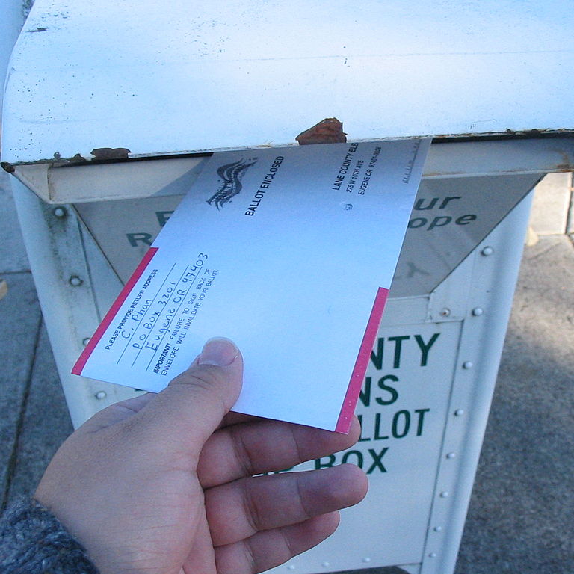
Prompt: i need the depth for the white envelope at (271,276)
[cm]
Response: 40.1

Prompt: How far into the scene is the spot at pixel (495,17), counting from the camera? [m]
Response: 0.412

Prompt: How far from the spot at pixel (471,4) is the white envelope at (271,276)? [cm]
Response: 14.3

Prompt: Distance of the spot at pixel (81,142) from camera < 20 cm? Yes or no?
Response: no

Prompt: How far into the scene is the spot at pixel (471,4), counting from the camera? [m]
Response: 0.422

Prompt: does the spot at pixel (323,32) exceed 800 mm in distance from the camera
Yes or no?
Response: no

